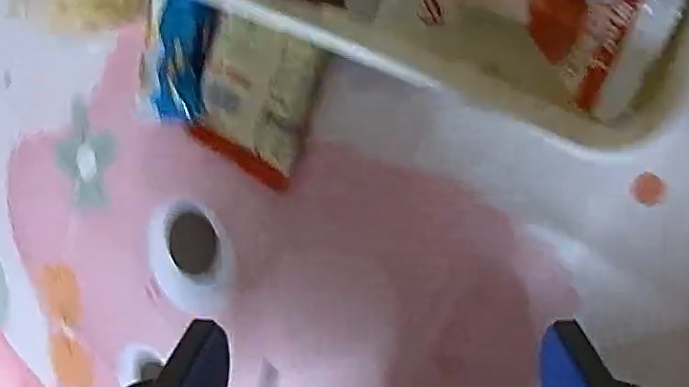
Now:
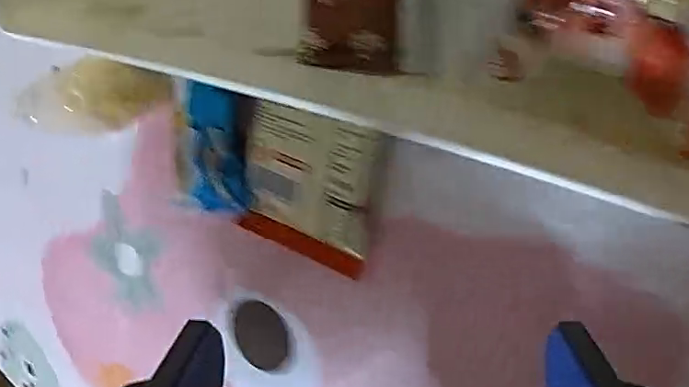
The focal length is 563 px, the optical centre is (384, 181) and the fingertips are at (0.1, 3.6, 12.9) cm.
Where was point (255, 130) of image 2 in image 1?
[214, 46]
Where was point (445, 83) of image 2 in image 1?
[380, 21]
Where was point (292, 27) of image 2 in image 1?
out of view
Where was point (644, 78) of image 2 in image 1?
[541, 26]
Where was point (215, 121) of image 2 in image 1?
[181, 36]
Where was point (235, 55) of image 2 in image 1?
out of view
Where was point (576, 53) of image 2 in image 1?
out of view
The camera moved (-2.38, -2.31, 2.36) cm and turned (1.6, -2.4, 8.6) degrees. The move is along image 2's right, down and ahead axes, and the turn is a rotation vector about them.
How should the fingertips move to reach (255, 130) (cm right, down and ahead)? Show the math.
In image 1: (214, 46)
Lens distortion: too large to triangulate
Estimated depth ≈ 24.5 cm
Right of the camera ≈ -5.8 cm
Down from the camera ≈ -2.3 cm
Offset = (right, down, depth) - fingertips = (-5.8, -2.3, 24.5) - (0.1, 3.6, 12.9) = (-5.9, -5.9, 11.6) cm
If I closed now, would that point be between the fingertips? no
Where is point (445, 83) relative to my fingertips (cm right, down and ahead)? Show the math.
In image 1: (380, 21)
Lens distortion: small
With the camera's turn undone = (380, 21) rotated by (-1.6, 2.4, -8.6) degrees = (381, 38)
Parallax in x = 381 - 445 = -64 px
Pixels from centre = 381 - 384 = -3 px
Depth = (focal length · move right - pixels from centre · move ahead) / parallax = (563 · (-2.38) - (-3) · 2.36) / (-64) = (-1339.94 - (-7.08)) / (-64) = -1332.86 / (-64) = 20.8 cm
Right of the camera = (x - centre x) · depth / focal length = (445 - 384) · 20.8 / 563 = 2.3 cm
Down from the camera = (y - centre y) · depth / focal length = (83 - 181) · 20.8 / 563 = -3.6 cm
Offset = (right, down, depth) - fingertips = (2.3, -3.6, 20.8) - (0.1, 3.6, 12.9) = (2.2, -7.2, 7.9) cm
If I closed now, would that point be between the fingertips? no
